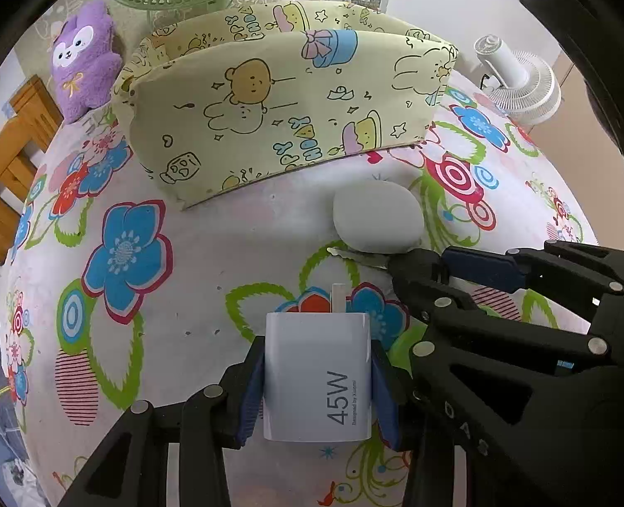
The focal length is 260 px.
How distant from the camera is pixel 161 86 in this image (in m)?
0.074

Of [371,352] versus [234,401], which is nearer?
[234,401]

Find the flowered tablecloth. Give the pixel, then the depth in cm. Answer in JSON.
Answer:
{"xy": [212, 253], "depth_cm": 14.3}

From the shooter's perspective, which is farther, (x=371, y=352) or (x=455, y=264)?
(x=455, y=264)

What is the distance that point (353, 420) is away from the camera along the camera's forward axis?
85 mm

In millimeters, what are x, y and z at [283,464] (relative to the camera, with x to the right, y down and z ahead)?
(-15, 106, 96)

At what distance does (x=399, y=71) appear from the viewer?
0.367ft

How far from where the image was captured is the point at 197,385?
0.365 feet

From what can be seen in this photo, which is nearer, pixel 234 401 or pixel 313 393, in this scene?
pixel 234 401

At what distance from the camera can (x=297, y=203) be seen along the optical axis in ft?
0.522

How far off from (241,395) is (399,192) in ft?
0.444

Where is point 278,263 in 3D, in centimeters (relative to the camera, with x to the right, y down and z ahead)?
(-1.9, 0.6, 14.2)

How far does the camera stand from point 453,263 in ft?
0.439

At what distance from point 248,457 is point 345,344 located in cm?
8.2

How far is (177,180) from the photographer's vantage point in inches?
5.00

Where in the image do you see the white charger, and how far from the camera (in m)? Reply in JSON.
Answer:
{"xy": [317, 377], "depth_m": 0.092}

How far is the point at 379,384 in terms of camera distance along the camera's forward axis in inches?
3.17

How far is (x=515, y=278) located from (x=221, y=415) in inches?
5.32
